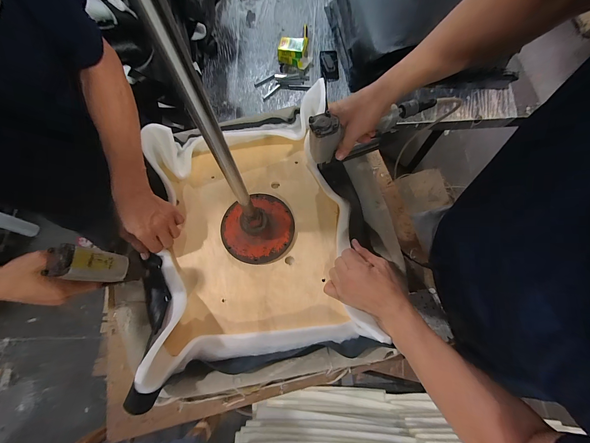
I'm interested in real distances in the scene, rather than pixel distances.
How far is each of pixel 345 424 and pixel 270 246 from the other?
2.453 feet

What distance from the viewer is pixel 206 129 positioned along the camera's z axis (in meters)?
0.241

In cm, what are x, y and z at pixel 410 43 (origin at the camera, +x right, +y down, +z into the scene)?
(40.5, -62.5, 88.4)

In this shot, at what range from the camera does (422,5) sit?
1056mm

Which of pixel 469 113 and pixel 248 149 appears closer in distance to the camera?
pixel 248 149

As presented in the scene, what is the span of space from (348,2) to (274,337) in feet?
4.321

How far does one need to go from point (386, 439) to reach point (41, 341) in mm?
1863

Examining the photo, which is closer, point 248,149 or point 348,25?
point 248,149

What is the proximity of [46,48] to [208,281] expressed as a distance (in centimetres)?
42.9

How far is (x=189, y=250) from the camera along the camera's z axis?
1.635 feet

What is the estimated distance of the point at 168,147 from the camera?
533mm

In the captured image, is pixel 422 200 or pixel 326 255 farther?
pixel 422 200

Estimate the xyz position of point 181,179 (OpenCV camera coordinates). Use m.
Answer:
(-0.254, -0.093, 0.563)

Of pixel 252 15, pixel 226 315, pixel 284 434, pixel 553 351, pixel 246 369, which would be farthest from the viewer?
pixel 252 15

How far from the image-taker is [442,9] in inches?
40.64

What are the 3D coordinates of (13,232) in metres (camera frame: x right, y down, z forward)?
(-1.727, 0.065, 1.542)

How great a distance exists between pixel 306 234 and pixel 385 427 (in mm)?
776

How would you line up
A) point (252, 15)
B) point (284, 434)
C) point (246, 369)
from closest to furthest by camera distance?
point (246, 369)
point (284, 434)
point (252, 15)

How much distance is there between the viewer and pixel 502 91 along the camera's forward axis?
103.9cm

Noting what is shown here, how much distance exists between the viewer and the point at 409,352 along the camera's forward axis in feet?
1.200

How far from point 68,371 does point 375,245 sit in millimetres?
1842

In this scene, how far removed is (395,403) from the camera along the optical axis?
109.0cm

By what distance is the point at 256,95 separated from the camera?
1090mm
